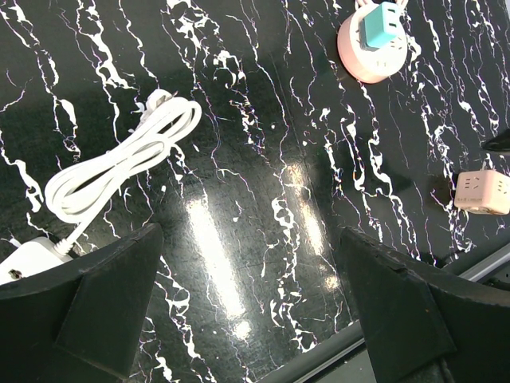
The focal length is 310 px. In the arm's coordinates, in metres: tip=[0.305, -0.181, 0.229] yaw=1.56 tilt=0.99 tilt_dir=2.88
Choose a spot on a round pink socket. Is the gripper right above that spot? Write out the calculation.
Round pink socket: pixel (368, 56)
Where the gripper would land: (183, 224)
Gap right in the image ≈ 0.232 m
Gap up in the image ≈ 0.228 m
Image right, in the arm's axes = (cos(yaw), sin(yaw)) = (cos(1.56), sin(1.56)) = (0.011, 1.000)
Image up, in the arm's axes = (-sin(yaw), cos(yaw)) = (-1.000, 0.011)
Move = gap right × image right + gap up × image up = 0.232 × (0.011, 1.000) + 0.228 × (-1.000, 0.011) = (-0.225, 0.235) m
Goal = tip + move = (0.305, -0.181) + (-0.225, 0.235) = (0.080, 0.054) m
Distance to move = √((-0.225)² + 0.235²) = 0.325 m
Lined up (within 0.02 m)? 0.325 ≥ 0.02, so no
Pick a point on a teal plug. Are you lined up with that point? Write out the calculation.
Teal plug: pixel (381, 24)
Where the gripper would land: (183, 224)
Gap right in the image ≈ 0.216 m
Gap up in the image ≈ 0.246 m
Image right, in the arm's axes = (cos(yaw), sin(yaw)) = (cos(1.56), sin(1.56)) = (0.011, 1.000)
Image up, in the arm's axes = (-sin(yaw), cos(yaw)) = (-1.000, 0.011)
Move = gap right × image right + gap up × image up = 0.216 × (0.011, 1.000) + 0.246 × (-1.000, 0.011) = (-0.244, 0.219) m
Goal = tip + move = (0.305, -0.181) + (-0.244, 0.219) = (0.061, 0.038) m
Distance to move = √((-0.244)² + 0.219²) = 0.328 m
Lined up (within 0.02 m)? 0.328 ≥ 0.02, so no
